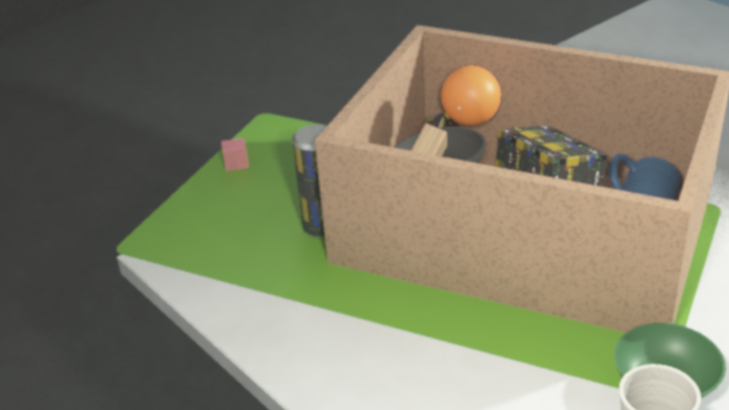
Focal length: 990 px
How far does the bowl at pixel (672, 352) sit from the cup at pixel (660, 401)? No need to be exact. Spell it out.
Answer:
one hundred fifteen millimetres
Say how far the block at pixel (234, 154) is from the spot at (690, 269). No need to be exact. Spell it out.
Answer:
six hundred five millimetres
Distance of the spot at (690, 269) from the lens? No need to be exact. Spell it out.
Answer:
one thousand one hundred twenty-eight millimetres
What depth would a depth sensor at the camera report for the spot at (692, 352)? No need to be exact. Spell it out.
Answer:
nine hundred ninety-nine millimetres
